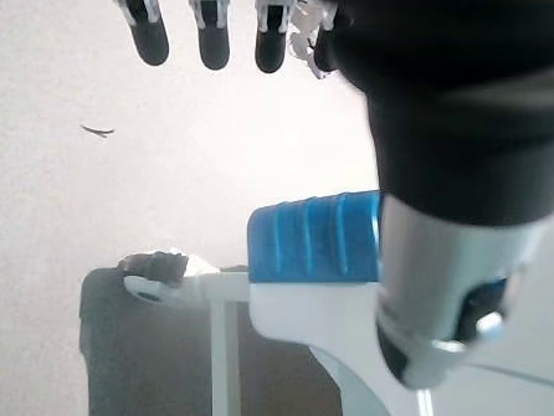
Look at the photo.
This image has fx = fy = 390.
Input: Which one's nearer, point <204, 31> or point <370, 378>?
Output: Point <204, 31>.
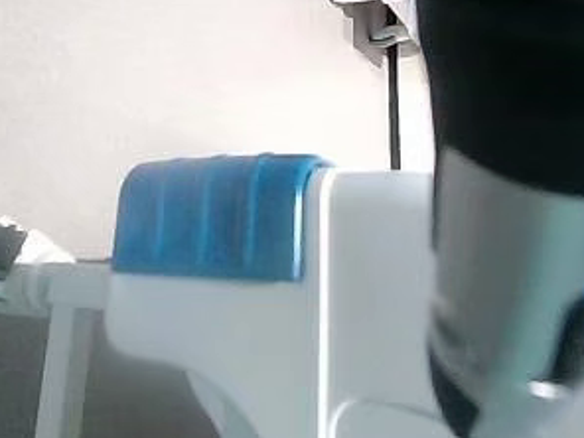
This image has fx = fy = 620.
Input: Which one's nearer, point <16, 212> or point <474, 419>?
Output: Point <474, 419>.
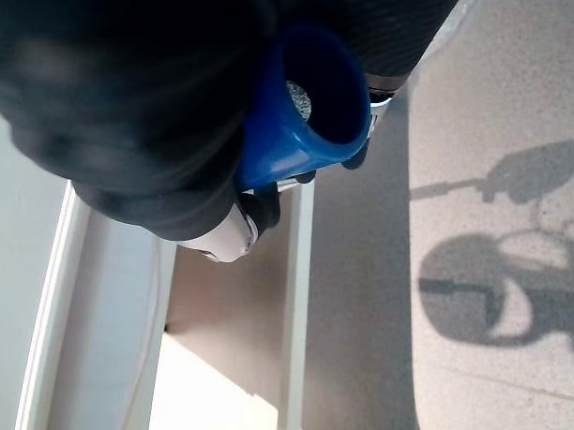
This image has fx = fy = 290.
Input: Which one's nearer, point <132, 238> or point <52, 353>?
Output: Point <52, 353>.
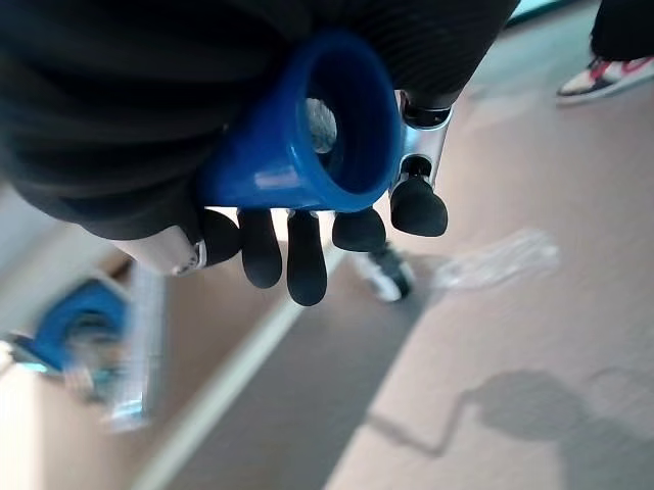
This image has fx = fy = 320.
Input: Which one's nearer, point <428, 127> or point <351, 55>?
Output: Point <351, 55>.
